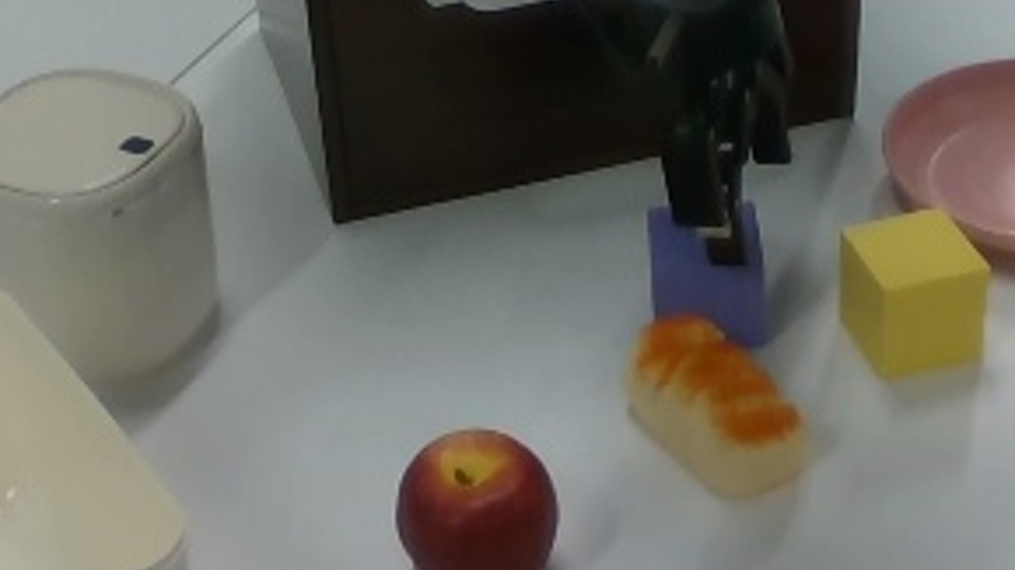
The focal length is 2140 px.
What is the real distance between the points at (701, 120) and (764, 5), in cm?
6.7
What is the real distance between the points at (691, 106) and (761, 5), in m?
0.07
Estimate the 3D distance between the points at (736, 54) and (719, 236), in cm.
10.4
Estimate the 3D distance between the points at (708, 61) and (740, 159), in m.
0.06
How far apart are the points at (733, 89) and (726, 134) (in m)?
0.02
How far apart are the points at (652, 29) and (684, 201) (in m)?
0.09
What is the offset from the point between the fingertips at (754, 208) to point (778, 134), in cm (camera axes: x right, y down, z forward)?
1.7, -4.0, 1.9
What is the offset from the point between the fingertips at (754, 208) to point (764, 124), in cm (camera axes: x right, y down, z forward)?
0.9, -4.6, 1.9
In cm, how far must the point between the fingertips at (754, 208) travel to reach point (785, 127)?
5.0
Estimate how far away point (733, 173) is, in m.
1.11
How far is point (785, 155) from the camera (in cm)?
120.2
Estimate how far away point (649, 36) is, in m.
1.09
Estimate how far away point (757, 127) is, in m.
1.20
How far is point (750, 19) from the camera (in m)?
1.07
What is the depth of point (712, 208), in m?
1.09
